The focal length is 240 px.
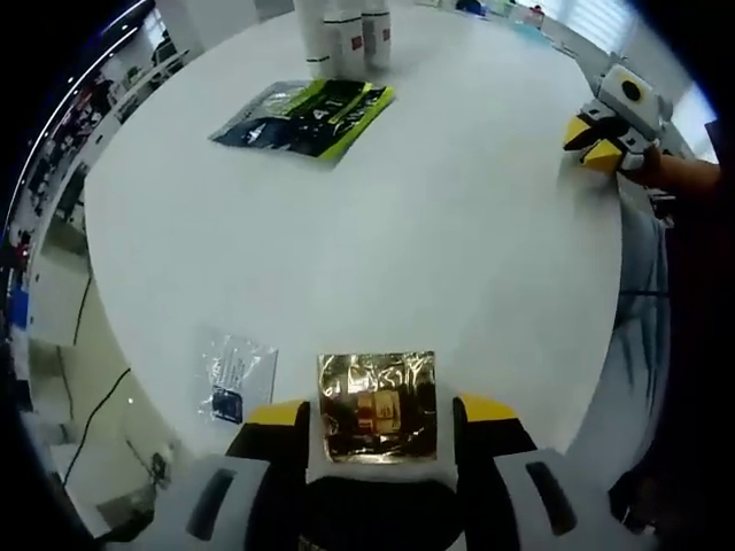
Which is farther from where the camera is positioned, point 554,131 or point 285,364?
point 554,131

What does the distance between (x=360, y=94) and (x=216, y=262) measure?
7.42 inches

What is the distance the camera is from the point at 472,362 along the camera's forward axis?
0.120 metres

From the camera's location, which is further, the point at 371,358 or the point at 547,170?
the point at 547,170

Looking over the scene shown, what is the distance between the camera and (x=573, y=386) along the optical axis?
11.3 centimetres

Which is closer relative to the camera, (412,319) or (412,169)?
(412,319)

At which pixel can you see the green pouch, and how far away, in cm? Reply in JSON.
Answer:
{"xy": [308, 110], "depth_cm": 16.6}

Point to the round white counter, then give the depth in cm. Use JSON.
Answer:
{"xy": [459, 253], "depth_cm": 13.5}

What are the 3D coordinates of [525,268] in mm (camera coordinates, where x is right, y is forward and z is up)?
(93, 132, 15)

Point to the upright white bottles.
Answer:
(342, 29)

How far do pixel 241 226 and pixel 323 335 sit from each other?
94 mm

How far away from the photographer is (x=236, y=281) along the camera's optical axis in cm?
13.3

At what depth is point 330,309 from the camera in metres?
0.128

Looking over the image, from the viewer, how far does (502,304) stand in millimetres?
127

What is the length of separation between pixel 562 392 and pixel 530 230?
11.0 cm

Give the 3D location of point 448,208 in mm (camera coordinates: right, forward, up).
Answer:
(44, 142, 52)

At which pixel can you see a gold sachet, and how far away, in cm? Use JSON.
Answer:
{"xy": [377, 404], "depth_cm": 11.6}

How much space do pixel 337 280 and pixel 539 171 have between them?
0.606ft

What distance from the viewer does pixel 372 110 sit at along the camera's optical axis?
165 millimetres

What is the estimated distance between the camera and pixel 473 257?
13.4cm

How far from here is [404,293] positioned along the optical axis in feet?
0.426
